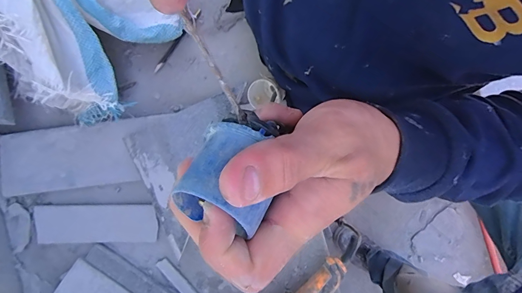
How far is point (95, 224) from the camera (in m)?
0.514
